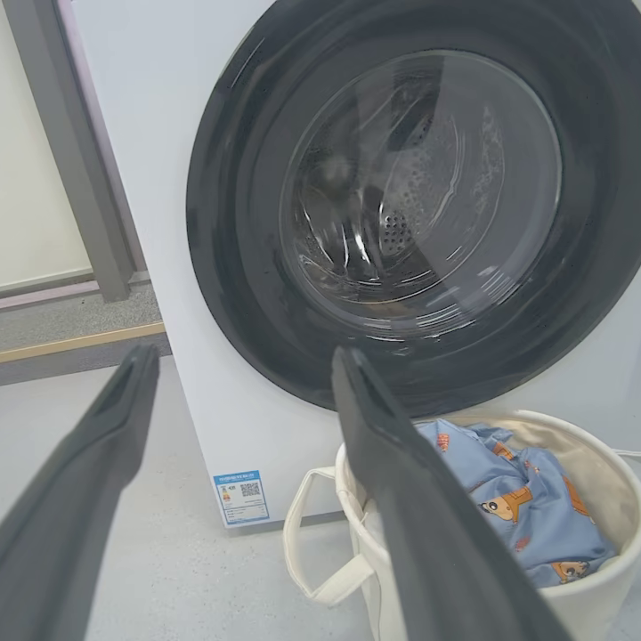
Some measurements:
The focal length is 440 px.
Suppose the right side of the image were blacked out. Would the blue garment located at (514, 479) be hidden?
Yes.

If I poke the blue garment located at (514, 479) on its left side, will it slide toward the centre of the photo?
No.

